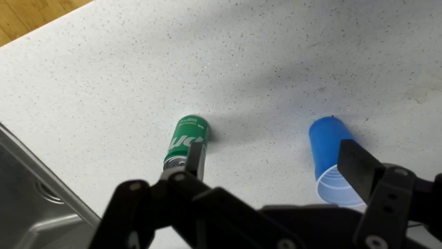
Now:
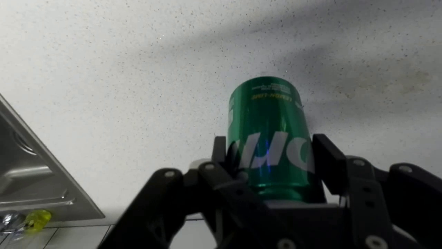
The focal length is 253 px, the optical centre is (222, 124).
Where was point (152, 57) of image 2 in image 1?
[196, 88]
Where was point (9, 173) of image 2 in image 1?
[34, 226]
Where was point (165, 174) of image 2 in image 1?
on the gripper
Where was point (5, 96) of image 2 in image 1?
[33, 151]
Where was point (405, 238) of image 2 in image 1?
on the gripper
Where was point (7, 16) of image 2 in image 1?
[34, 67]
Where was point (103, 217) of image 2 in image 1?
out of view
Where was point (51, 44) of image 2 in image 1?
[83, 89]
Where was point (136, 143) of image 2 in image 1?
hidden
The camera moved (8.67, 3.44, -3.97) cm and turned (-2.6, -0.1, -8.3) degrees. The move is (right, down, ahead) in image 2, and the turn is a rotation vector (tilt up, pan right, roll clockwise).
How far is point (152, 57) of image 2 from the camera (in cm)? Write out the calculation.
Match in image 1: (196, 88)
Lens distortion: small
Corrected for the turn = (196, 88) rotated by (2.6, 0.1, 8.3) degrees = (203, 73)
Shift in x = 203 − 152 = 51 px
Pixels from centre = 203 − 222 = -19 px
Depth = (focal length × move right − pixels from centre × move ahead) / shift = (253 × 8.67 − (-19) × (-3.97)) / 51 = (2193.51 − 75.43) / 51 = 2118.08 / 51 = 41.5 cm
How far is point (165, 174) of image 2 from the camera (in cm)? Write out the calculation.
Match in image 1: it moves with the camera, so can't triangulate
Estimated depth ≈ 11.5 cm
